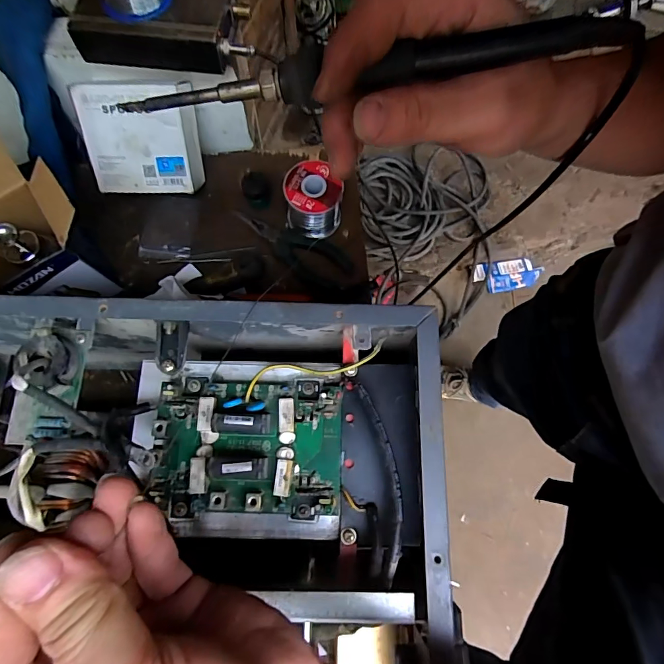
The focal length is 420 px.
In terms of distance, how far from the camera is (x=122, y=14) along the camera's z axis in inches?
14.03

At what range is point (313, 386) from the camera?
296 millimetres

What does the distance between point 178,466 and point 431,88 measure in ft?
0.838

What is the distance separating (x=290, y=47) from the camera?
3.228ft

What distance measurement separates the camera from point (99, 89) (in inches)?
14.95

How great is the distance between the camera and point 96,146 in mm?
412

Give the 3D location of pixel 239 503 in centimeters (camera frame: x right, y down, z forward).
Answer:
(-5.9, 10.9, 26.4)

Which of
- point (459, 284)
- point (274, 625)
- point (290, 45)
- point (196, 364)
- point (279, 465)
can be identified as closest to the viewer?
point (274, 625)

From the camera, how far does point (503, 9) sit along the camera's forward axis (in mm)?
174

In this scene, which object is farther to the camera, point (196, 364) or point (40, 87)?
point (40, 87)

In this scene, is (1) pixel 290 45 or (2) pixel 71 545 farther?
(1) pixel 290 45

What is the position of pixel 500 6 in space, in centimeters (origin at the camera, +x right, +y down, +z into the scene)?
(7.0, -13.6, 17.3)

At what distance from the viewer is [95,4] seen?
0.354 meters

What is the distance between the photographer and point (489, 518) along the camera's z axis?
1118 millimetres

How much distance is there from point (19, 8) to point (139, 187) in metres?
0.169

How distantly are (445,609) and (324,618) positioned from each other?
64 millimetres

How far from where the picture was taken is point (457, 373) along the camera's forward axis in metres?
1.123

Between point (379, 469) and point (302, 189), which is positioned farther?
point (302, 189)

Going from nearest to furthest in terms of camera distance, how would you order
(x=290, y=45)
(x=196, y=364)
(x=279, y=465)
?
(x=279, y=465) < (x=196, y=364) < (x=290, y=45)

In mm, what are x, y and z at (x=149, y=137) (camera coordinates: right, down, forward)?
(-179, -191, 409)

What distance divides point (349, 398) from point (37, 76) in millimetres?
424

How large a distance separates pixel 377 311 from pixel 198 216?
0.983 feet

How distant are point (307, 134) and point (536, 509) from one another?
1212mm
